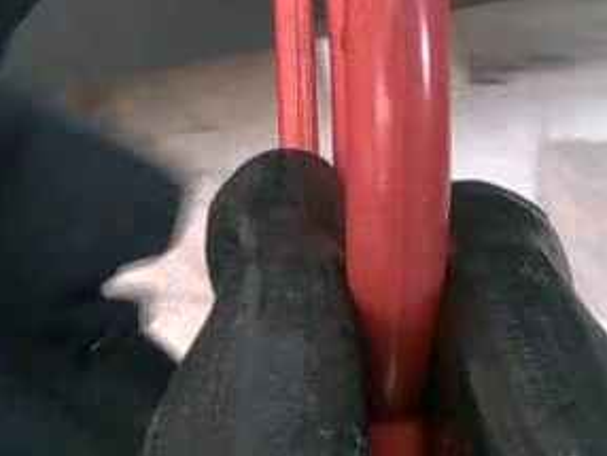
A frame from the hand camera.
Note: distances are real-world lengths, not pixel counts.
distance from pixel [243, 232] to pixel [406, 71] is roughly 21 mm
As far as I can tell, pixel [514, 378] is 62 mm from the camera.
A straight line from pixel [226, 196] to pixel [387, 450] would be 30 mm long.
